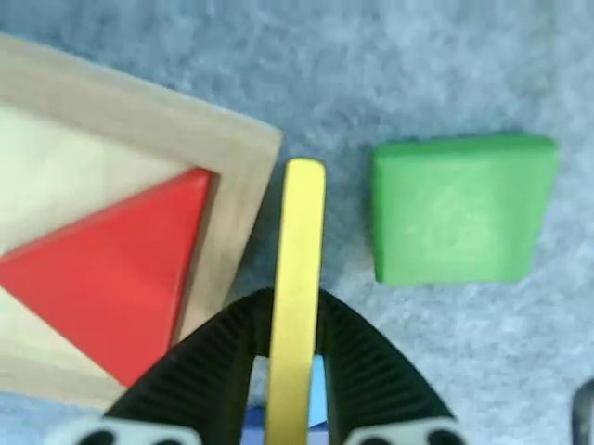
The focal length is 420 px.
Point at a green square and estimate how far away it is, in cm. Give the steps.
Position in the image: (460, 203)
Edge pixels: (374, 211), (545, 207)
Span in pixels = √((545 − 374)² + (211 − 207)²) = 171 px
Actual span ≈ 3.5 cm
Depth = focal length × actual span / span in pixels = 420 × 3.5 / 171 = 8.6 cm
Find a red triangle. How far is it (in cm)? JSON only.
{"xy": [102, 278], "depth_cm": 10.9}
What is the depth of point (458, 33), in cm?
7.9
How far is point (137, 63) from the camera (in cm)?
8.6
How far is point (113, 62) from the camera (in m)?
0.086
